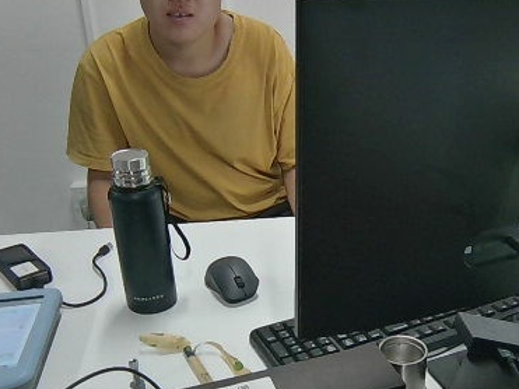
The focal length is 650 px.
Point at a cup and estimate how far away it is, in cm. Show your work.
Location: (404, 351)
Edges: (396, 335), (424, 385)
Size in the image = sqrt((424 - 396)^2 + (385 - 335)^2) = 57 px
Real size: about 6.6 cm
Distance from the camera = focal length * real size / size in the image = 650 * 6.6 / 57 = 75.3 cm
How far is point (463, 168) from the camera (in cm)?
58.9
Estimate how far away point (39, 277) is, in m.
0.976
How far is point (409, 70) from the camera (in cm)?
52.3
